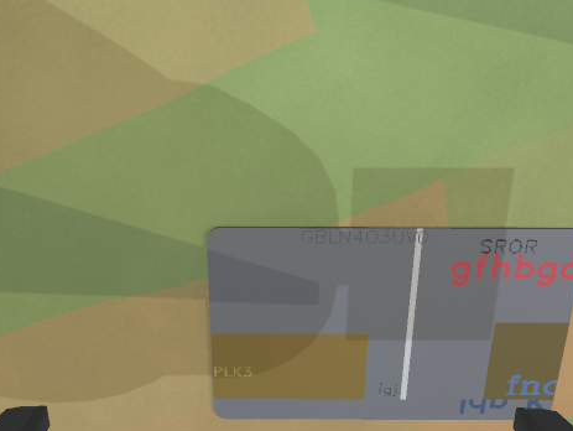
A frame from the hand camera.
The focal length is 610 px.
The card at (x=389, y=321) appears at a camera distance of 5.8 in.
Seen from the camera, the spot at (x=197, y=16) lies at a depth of 4.7 in.
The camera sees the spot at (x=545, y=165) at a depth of 5.2 in.
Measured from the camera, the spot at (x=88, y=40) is 4.7 in away.
